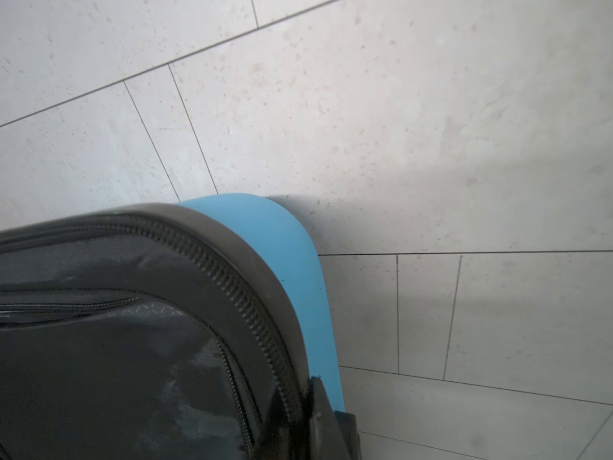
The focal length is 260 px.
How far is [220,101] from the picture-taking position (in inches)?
6.28

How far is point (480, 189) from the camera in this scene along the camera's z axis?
0.486ft

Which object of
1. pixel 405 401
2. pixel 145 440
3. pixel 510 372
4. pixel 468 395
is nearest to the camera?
pixel 145 440

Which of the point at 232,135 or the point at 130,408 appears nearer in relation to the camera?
the point at 130,408

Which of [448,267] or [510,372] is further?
[510,372]

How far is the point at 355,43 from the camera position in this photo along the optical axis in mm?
130

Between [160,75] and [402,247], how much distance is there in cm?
18.6

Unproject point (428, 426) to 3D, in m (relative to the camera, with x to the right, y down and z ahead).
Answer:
(0.127, 0.192, 0.264)

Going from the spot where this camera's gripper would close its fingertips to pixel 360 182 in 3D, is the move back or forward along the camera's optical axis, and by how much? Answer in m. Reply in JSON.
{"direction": "forward", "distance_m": 0.071}

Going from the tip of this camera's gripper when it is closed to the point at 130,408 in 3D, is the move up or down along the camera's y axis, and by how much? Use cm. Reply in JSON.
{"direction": "down", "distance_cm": 3.2}

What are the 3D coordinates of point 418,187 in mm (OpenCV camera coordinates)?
(65, -22, 155)

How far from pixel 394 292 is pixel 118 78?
0.236 m

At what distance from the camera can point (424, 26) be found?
0.400 feet

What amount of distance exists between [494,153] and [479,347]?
140mm

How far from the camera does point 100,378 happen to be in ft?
0.391

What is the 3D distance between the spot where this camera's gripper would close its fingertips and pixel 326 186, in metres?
0.114

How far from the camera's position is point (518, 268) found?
16.3 centimetres

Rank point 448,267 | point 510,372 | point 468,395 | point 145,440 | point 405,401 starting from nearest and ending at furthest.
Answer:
1. point 145,440
2. point 448,267
3. point 510,372
4. point 468,395
5. point 405,401

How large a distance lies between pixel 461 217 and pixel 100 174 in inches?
10.82

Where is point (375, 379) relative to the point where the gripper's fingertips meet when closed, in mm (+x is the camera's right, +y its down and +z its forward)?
(74, 82, 159)

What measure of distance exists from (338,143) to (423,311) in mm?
133

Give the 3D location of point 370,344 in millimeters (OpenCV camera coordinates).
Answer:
(56, 96, 227)

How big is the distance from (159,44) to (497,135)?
191 mm

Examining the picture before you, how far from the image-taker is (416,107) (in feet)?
0.449

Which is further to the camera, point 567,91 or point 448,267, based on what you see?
point 448,267

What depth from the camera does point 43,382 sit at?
0.124m

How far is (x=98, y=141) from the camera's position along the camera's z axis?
0.198m
